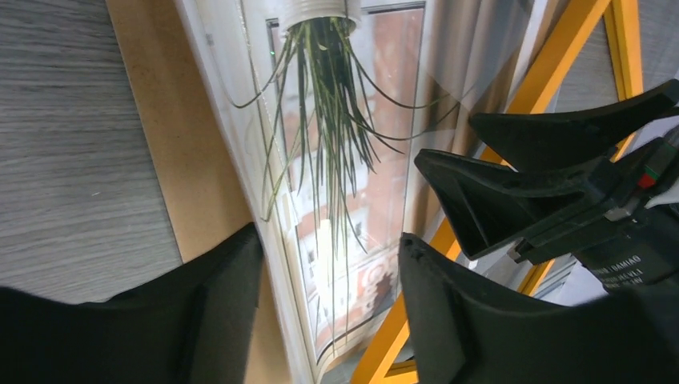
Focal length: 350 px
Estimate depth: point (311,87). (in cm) 18.3
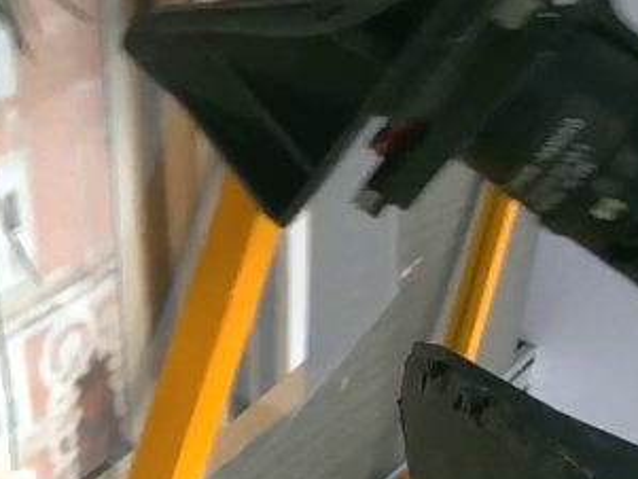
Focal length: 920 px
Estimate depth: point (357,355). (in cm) 54.4
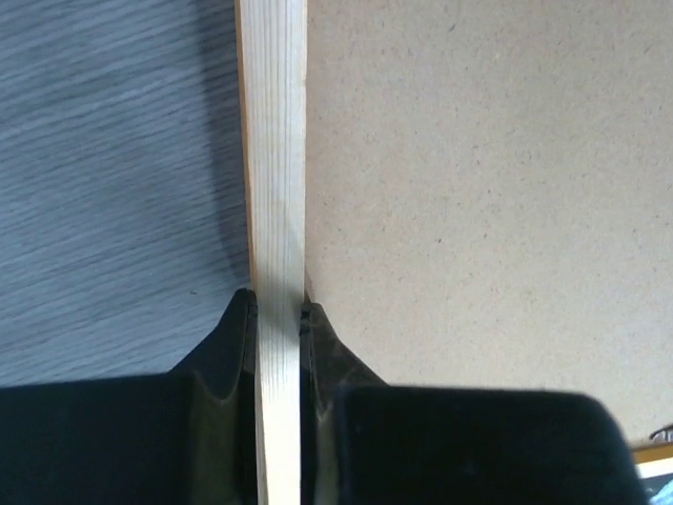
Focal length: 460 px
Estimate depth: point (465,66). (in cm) 13.4
